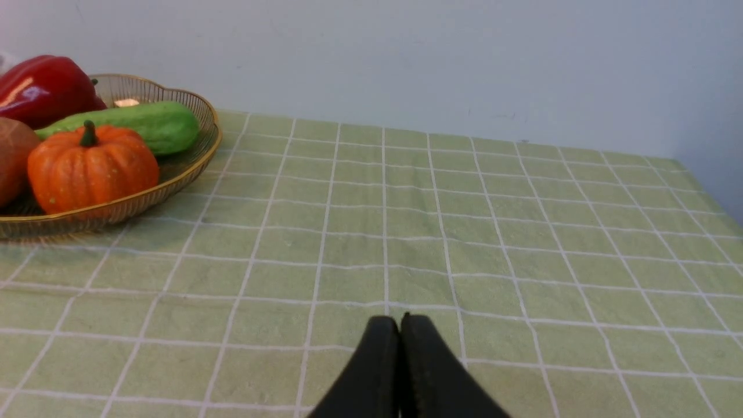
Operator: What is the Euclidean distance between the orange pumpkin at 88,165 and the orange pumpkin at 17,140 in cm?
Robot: 6.4 centimeters.
